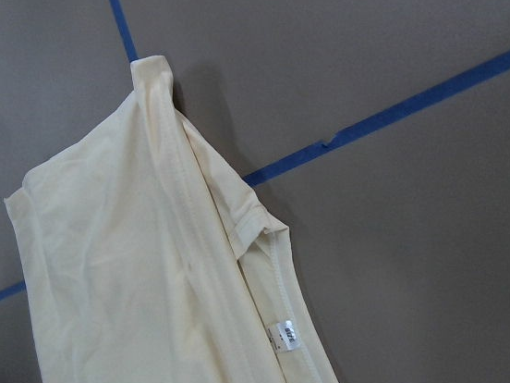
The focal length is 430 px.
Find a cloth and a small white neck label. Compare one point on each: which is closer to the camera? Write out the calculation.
Cloth: pixel (160, 276), depth ≈ 34.9 cm
Small white neck label: pixel (283, 337), depth ≈ 30.1 cm
Depths: 30.1 < 34.9
Closer: small white neck label
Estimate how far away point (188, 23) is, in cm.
34.2
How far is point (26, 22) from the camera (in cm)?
43.4
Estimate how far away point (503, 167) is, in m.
0.244
